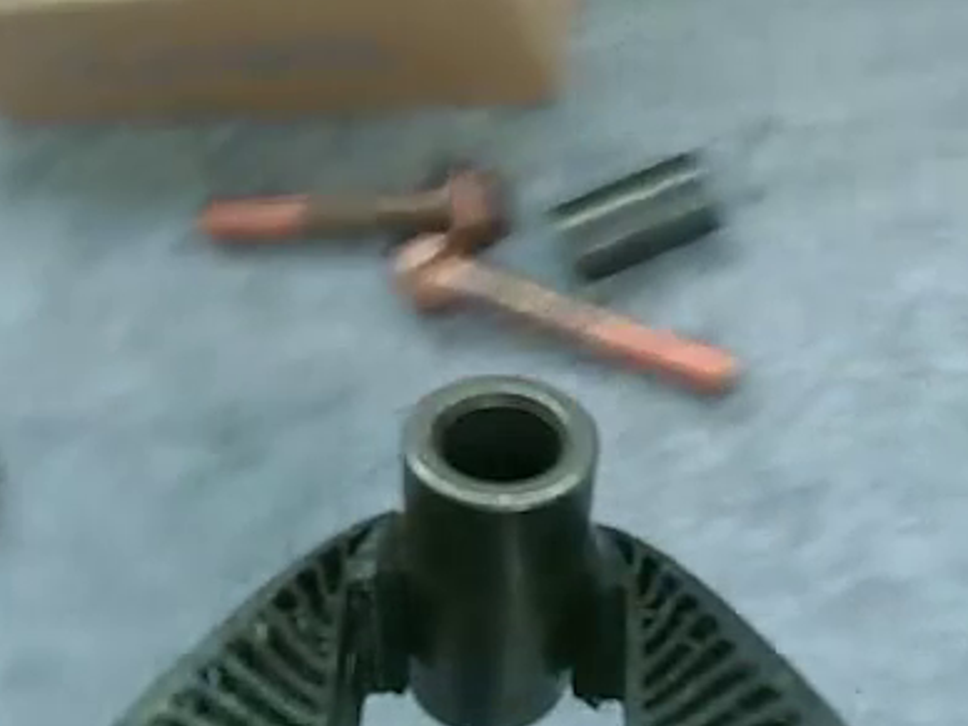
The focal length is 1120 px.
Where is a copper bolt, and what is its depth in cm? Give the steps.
Position in the image: (440, 278)
Edge pixels: (398, 259), (724, 391)
Apparent span = sqrt((724 - 398)**2 + (391 - 259)**2) = 352 px
Real span ~ 7.4 cm
Distance = focal length * real span / apparent span = 1120 * 7.4 / 352 = 23.5 cm
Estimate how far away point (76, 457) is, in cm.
25.5
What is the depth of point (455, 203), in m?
0.241
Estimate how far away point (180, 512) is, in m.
0.246
